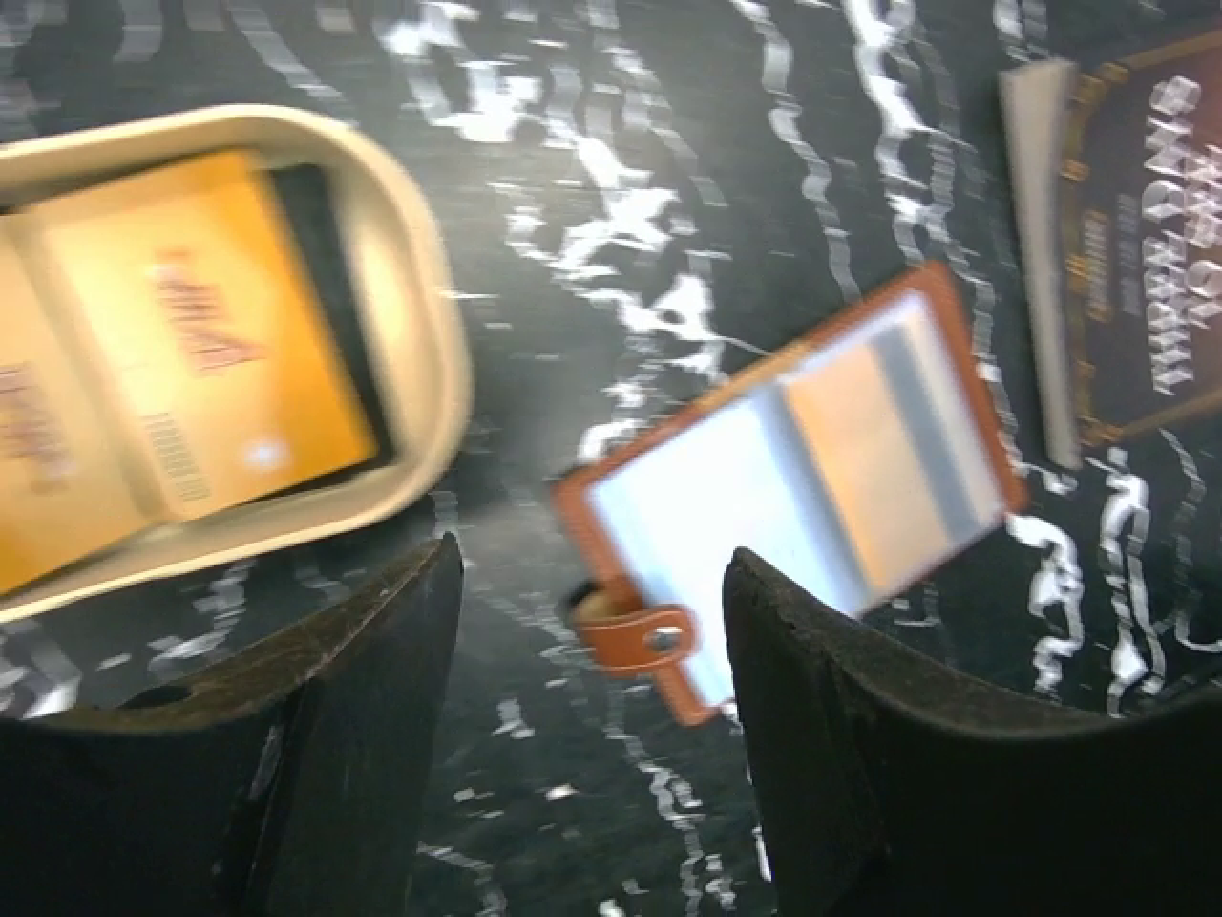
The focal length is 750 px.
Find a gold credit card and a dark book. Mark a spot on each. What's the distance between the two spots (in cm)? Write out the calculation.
Gold credit card: at (188, 297), depth ≈ 19.0 cm
Dark book: at (1114, 132), depth ≈ 25.2 cm
Difference across the image ≈ 28.9 cm
Depth difference = 25.2 - 19.0 = 6.2 cm
Total distance = √(difference across the image² + depth difference²) = √(28.9² + 6.2²) = 29.6 cm
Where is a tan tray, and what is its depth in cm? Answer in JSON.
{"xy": [384, 199], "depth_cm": 18.6}
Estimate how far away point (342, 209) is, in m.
0.213
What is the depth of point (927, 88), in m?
0.251
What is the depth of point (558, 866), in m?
0.274
